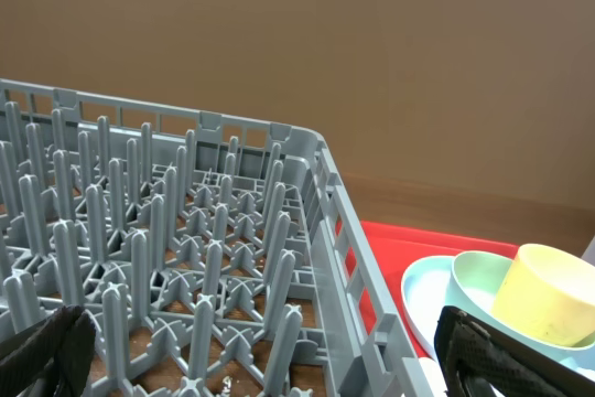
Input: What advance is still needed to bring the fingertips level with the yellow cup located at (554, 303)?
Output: 0.141m.
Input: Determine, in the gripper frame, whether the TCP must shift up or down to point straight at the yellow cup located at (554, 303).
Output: Down.
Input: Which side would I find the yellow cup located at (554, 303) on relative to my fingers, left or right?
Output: Right.
